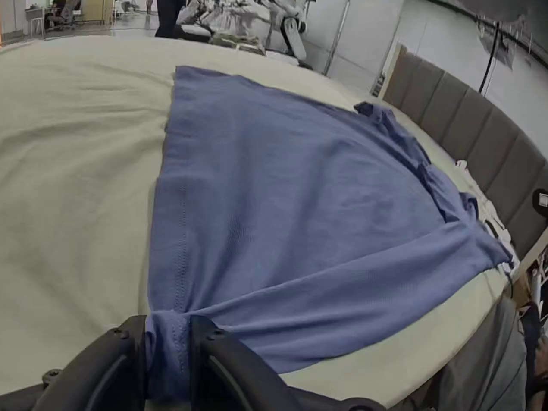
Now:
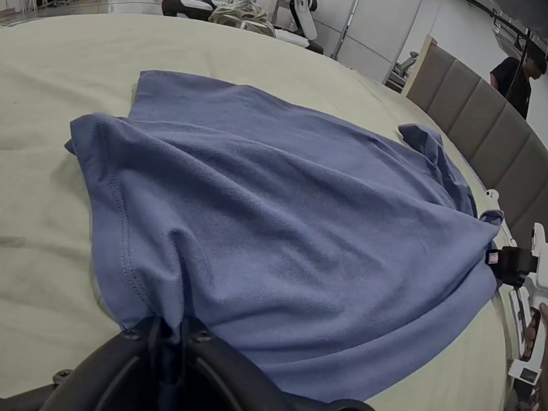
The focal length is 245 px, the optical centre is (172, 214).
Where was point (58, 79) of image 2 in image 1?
[124, 67]
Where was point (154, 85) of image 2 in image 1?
[186, 72]
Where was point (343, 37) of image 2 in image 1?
[332, 56]
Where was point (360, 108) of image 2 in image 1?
[323, 95]
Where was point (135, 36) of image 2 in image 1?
[160, 50]
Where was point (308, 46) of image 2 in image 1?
[298, 64]
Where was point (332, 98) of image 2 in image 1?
[300, 88]
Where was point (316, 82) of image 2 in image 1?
[290, 80]
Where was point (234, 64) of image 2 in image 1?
[230, 68]
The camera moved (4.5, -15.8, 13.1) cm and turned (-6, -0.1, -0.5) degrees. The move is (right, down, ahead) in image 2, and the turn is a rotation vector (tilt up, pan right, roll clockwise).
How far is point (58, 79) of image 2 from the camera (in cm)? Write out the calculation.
Same point in image 1: (124, 67)
Lens distortion: too large to triangulate
Depth by eye ≈ 23.4 cm
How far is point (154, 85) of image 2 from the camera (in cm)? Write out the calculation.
Same point in image 1: (186, 72)
Lens distortion: too large to triangulate
Depth by eye ≈ 21.9 cm
